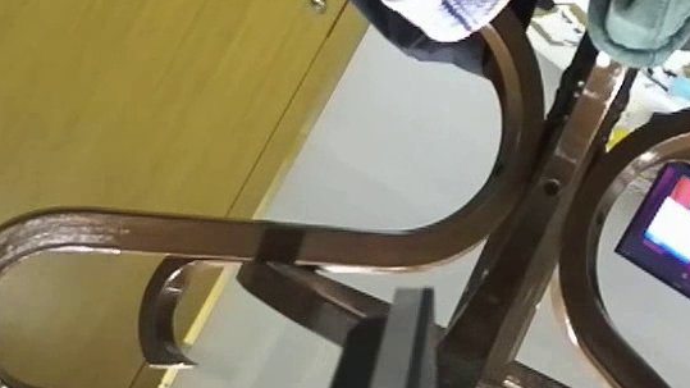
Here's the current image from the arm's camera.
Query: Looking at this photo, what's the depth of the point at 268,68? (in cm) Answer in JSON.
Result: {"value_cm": 244.7}
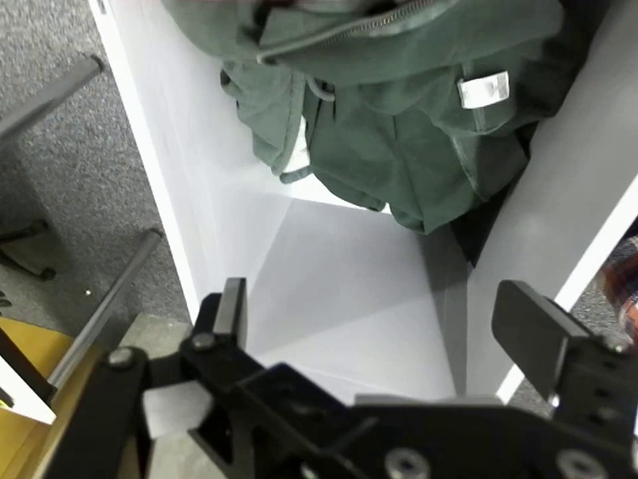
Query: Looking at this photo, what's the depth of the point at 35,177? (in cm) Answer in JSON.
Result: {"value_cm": 162.8}
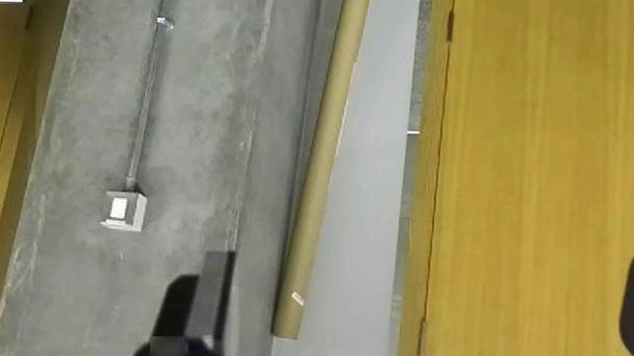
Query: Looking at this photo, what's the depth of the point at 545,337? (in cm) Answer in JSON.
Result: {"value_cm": 193.2}
